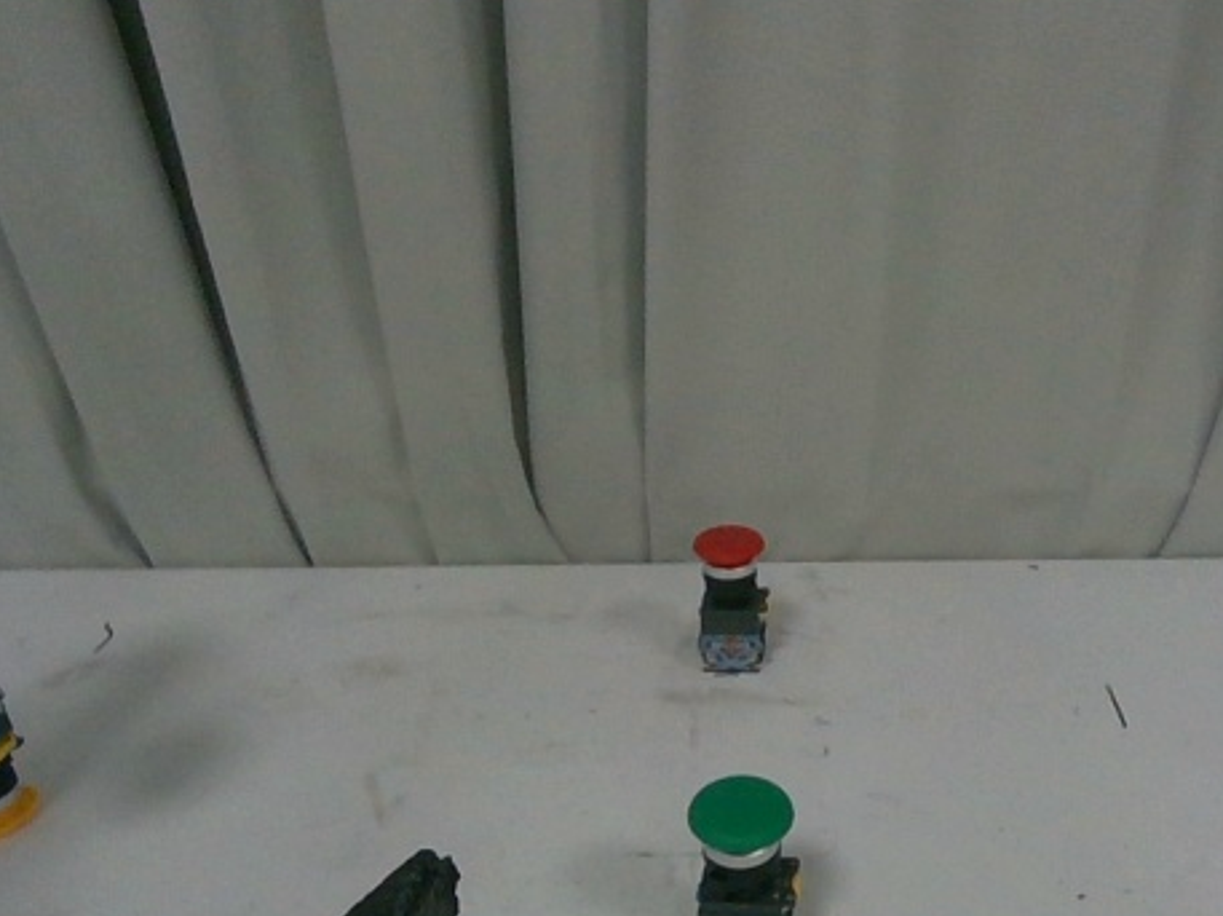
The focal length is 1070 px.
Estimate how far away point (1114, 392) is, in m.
0.621
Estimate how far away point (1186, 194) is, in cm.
55.8
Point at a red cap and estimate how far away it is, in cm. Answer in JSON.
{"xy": [726, 547], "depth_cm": 56.5}
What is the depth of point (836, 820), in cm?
49.0
